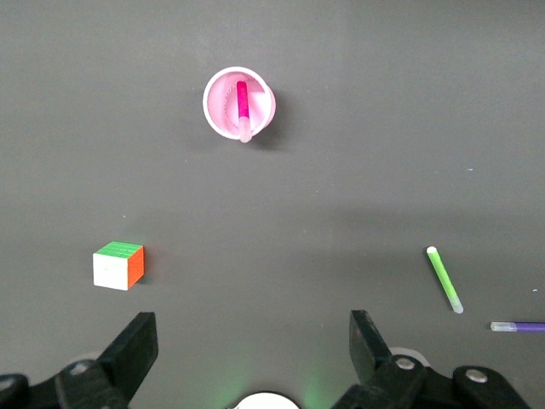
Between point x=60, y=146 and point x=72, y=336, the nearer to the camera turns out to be point x=60, y=146.
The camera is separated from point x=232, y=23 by 490 millimetres.
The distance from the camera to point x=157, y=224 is 590 millimetres.
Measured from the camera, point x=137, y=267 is 591 millimetres away.
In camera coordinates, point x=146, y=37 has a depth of 508 millimetres.
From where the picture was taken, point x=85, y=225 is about 605 millimetres away.
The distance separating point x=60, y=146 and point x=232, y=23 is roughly 362 millimetres.
